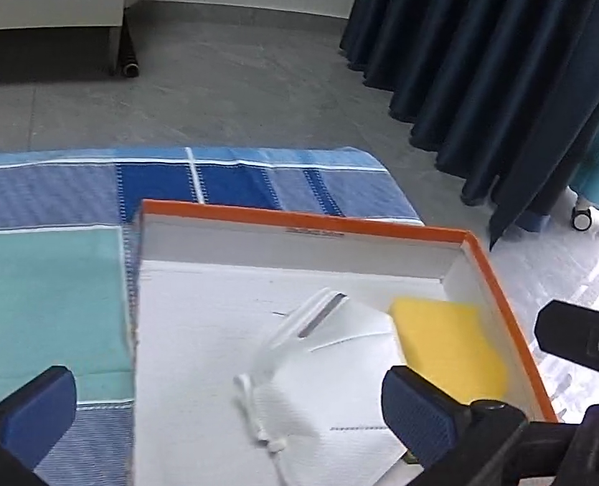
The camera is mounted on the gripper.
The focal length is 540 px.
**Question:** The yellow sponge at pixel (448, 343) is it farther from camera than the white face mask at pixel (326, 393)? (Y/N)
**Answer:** Y

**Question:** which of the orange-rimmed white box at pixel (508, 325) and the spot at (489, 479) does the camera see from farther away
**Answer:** The orange-rimmed white box at pixel (508, 325)

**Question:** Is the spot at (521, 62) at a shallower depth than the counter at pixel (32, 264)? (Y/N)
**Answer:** N

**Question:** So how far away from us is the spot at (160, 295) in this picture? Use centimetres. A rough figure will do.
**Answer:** 33cm

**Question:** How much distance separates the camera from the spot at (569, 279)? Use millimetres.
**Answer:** 1169mm

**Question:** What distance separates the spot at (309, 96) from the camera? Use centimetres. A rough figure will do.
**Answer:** 142cm

